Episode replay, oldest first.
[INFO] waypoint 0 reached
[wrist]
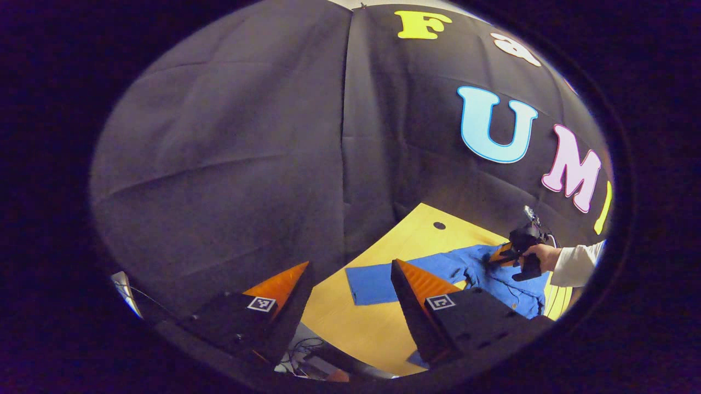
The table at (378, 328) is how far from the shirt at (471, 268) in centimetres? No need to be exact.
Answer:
~34 cm
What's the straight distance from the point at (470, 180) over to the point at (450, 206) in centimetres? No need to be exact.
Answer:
~16 cm
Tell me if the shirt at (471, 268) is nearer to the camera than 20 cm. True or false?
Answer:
false
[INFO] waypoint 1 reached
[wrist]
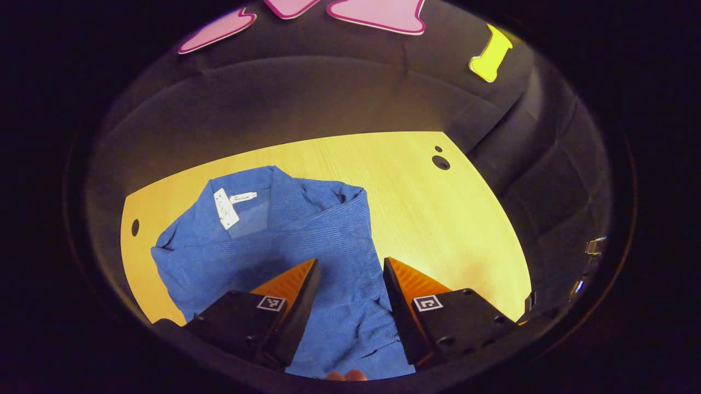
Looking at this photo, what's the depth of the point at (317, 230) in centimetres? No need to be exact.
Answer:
~26 cm
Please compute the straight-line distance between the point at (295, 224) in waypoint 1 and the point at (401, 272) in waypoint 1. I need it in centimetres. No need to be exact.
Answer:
~19 cm
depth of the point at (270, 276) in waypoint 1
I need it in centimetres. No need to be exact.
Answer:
~21 cm
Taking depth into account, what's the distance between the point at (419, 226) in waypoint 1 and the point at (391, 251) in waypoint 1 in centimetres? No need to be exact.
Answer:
~9 cm
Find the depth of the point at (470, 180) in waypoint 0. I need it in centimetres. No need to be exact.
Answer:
~56 cm
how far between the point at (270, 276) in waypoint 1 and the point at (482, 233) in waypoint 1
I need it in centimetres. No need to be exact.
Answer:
~46 cm
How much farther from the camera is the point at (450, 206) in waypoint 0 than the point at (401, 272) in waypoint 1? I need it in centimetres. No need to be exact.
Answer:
56 cm
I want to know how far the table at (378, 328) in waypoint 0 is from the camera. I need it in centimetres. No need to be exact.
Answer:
~26 cm
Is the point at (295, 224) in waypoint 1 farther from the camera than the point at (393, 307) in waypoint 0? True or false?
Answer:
false
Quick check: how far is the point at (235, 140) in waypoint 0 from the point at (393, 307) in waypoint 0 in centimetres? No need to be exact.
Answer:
~66 cm
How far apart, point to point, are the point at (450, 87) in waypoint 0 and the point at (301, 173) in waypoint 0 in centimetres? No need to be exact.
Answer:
~68 cm
